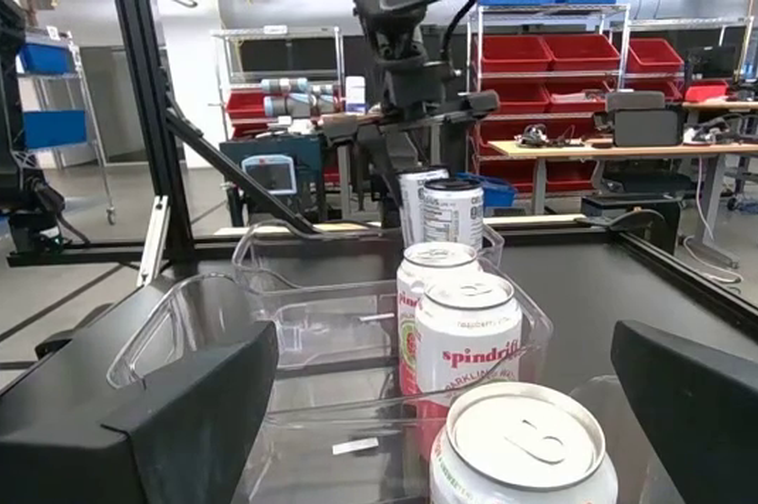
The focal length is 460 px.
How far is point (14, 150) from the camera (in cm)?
66.1
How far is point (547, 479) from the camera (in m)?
0.146
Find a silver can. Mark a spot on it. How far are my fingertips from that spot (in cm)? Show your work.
Where the fingertips would meet: pixel (447, 336), depth ~ 10.9 cm
Silver can: pixel (519, 457), depth ~ 15.6 cm
Ahead = object depth - fingertip depth = 15.6 - 10.9 = 4.7 cm
Right of the fingertips ~ 2.9 cm
Down from the fingertips ~ 5.0 cm
Straight-line distance = sqrt(ahead**2 + right**2 + down**2) = sqrt(4.7**2 + 2.9**2 + 5.0**2) = 7.4 cm
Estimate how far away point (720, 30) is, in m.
3.287
